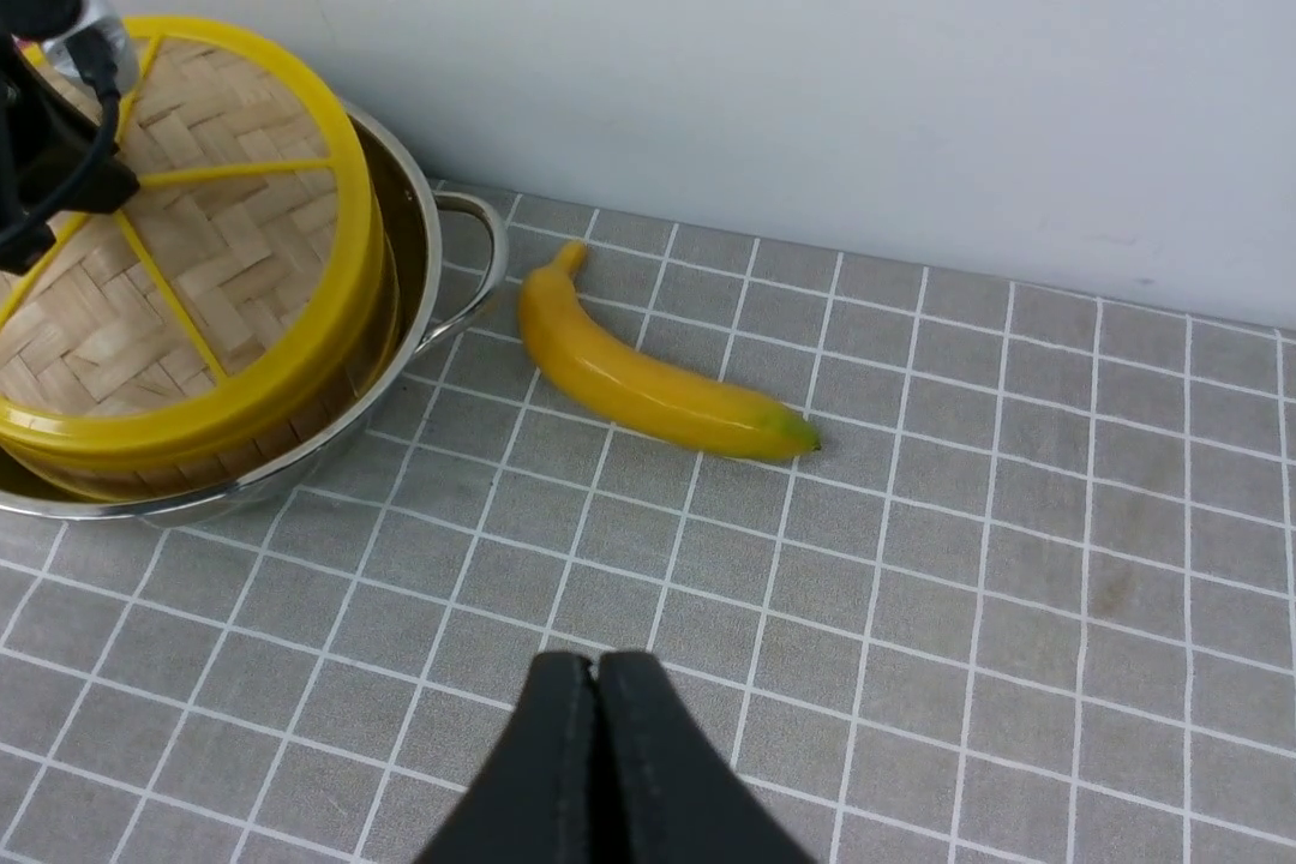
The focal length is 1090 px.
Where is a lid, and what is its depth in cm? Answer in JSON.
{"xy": [97, 355], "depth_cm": 48.1}
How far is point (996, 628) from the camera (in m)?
0.52
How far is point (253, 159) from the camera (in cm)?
52.1
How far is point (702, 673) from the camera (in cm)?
50.4
